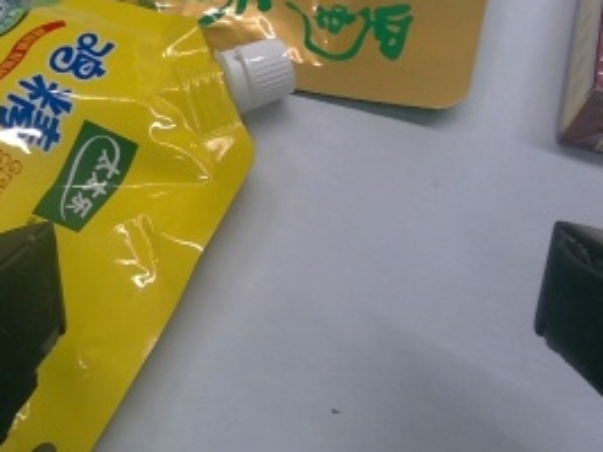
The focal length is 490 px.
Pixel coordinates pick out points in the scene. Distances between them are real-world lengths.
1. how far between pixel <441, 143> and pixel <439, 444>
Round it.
About 9 cm.
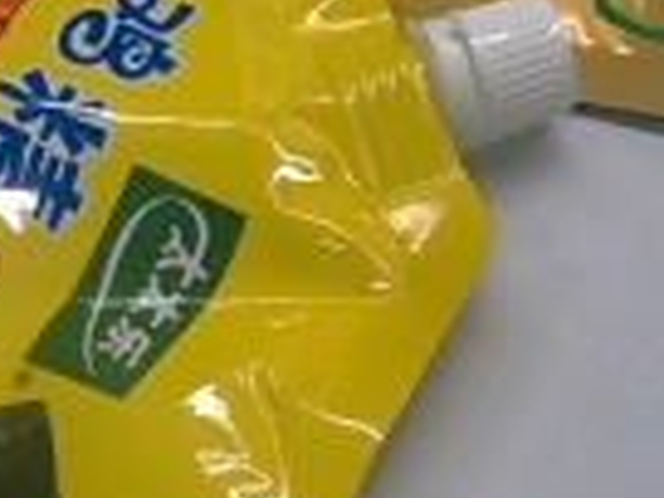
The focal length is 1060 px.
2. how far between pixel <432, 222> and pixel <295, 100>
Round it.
About 3 cm.
